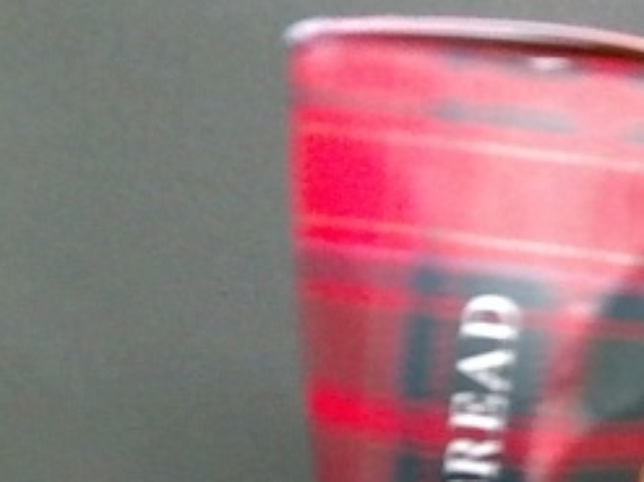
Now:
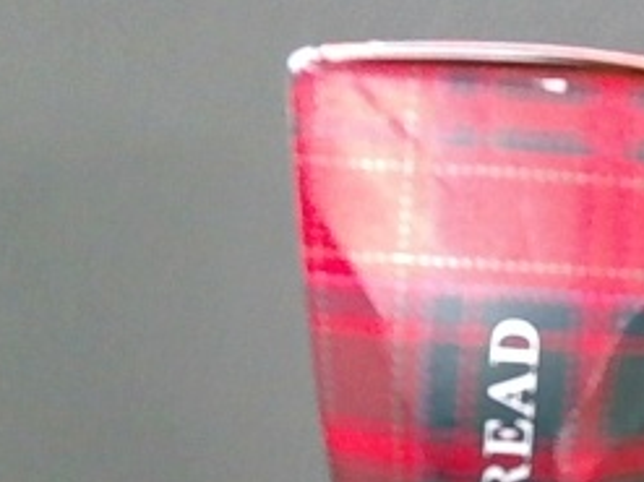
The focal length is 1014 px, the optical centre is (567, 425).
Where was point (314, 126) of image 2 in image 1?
moved
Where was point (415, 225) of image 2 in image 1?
moved
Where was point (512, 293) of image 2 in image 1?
moved
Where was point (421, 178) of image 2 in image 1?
moved
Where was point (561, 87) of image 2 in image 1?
moved
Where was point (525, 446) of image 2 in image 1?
moved
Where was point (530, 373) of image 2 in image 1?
moved
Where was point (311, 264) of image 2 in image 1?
moved
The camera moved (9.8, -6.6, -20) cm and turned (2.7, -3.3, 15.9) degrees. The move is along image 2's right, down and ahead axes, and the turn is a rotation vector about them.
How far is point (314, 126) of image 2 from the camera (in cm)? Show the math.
Same point in image 1: it moved, so can't triangulate
Estimated depth: about 9.2 cm
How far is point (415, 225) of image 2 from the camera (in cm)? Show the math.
Same point in image 1: it moved, so can't triangulate
Estimated depth: about 9.1 cm
